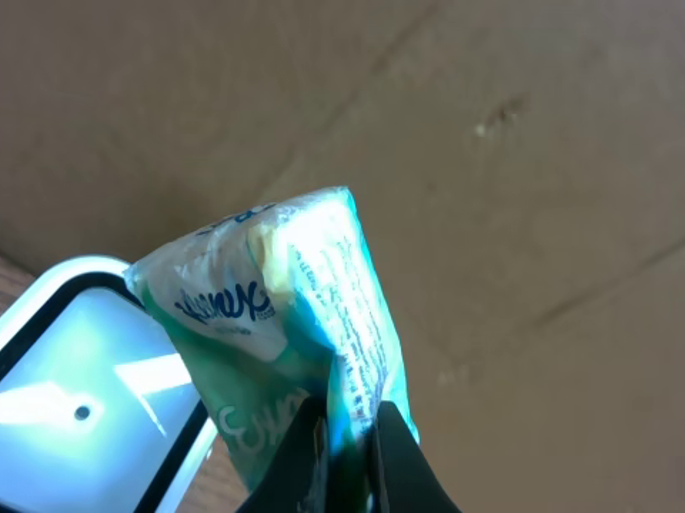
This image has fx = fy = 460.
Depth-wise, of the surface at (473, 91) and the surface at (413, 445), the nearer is the surface at (413, 445).
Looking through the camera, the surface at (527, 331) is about 23 cm away.
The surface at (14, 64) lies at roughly 20 cm from the camera.
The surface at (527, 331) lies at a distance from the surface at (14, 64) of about 26 cm.
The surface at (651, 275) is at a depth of 20 cm.
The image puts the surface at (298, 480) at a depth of 6 cm.
